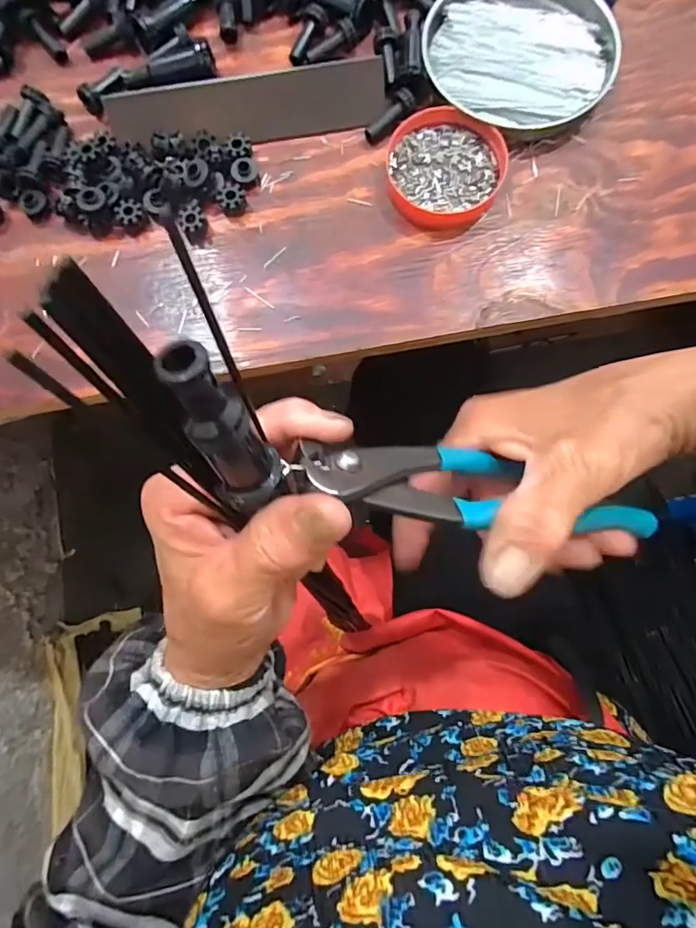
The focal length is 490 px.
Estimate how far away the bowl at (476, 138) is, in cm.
33.3
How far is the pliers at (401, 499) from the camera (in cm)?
20.3
